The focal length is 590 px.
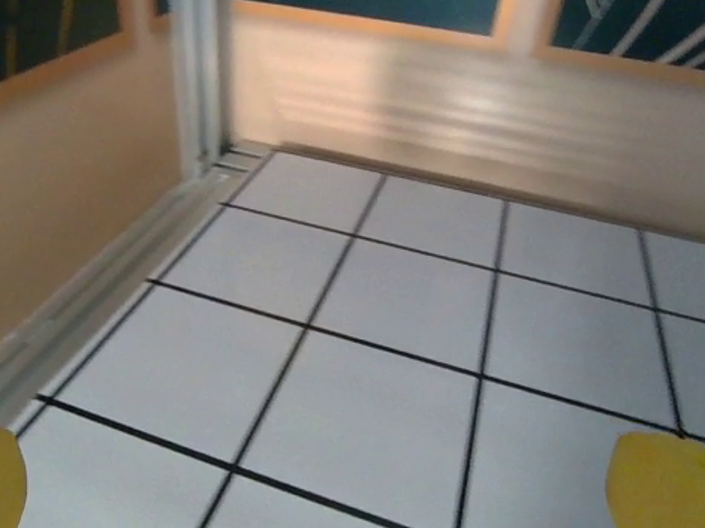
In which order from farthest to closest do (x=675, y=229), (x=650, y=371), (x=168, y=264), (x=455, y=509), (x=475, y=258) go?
(x=675, y=229)
(x=475, y=258)
(x=168, y=264)
(x=650, y=371)
(x=455, y=509)

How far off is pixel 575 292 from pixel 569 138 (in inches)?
5.86

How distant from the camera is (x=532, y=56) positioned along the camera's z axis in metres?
0.455

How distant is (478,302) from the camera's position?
0.375 m

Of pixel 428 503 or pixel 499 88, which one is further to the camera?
pixel 499 88

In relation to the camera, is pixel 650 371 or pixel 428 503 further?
pixel 650 371

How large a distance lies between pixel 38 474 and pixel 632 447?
24.5 centimetres

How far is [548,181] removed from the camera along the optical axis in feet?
1.651

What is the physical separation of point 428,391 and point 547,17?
29.5 cm

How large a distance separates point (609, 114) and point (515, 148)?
7.3cm

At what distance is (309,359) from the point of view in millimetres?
322

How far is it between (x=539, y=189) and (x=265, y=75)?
25.6cm

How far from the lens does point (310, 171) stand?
1.602 feet

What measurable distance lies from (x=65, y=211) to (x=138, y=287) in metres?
0.086

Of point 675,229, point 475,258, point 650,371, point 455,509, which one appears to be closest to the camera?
point 455,509

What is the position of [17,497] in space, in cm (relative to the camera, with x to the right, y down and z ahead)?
(-5.3, 3.7, 9.0)

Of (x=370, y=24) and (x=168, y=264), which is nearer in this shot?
(x=168, y=264)

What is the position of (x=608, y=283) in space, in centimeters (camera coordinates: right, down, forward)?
(16.8, 1.3, 40.4)

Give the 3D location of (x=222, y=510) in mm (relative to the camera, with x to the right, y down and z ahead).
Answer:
(-55, 104, 247)

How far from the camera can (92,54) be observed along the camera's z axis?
15.04 inches

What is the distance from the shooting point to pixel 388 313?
0.358 metres

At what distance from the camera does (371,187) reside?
477 millimetres

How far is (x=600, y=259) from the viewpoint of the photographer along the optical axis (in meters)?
0.426
